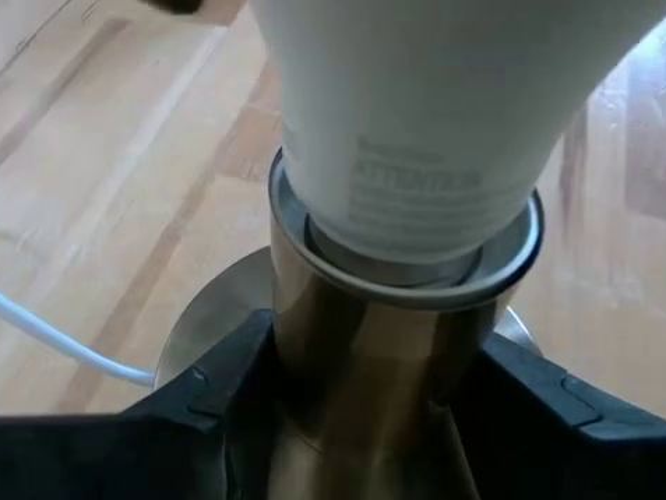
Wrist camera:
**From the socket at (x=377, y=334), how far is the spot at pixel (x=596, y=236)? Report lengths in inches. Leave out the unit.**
6.0

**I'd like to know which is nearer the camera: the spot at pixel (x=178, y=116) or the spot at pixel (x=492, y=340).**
spot at pixel (x=492, y=340)

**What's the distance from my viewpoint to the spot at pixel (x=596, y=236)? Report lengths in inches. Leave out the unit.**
7.3

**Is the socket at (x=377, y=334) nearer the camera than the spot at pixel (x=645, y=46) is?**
yes

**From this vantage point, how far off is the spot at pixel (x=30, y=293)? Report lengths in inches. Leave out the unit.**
7.4

